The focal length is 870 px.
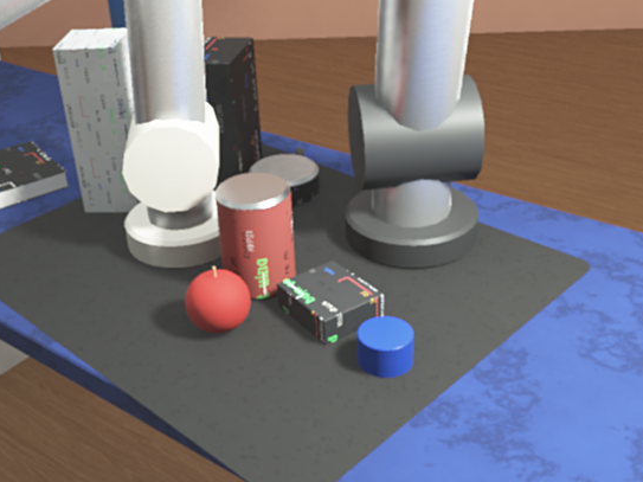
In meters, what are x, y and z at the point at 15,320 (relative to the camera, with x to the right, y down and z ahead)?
(-0.307, 0.080, 0.858)

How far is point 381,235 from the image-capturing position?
2.980 ft

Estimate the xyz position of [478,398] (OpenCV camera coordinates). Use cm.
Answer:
(13.2, 13.2, 74.0)

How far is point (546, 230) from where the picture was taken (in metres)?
0.974

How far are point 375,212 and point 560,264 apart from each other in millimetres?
197

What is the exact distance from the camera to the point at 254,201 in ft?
2.697

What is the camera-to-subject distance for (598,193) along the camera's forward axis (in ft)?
7.830

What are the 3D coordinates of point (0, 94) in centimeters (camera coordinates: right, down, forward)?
(-53.3, -24.4, 141.9)

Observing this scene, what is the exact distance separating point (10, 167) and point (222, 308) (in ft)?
1.568

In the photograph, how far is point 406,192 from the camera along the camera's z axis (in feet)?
2.951

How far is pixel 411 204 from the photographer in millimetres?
906

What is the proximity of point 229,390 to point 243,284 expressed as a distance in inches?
4.25

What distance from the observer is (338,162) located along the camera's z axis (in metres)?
1.141

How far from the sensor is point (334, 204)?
41.07 inches

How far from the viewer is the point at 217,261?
3.090 ft
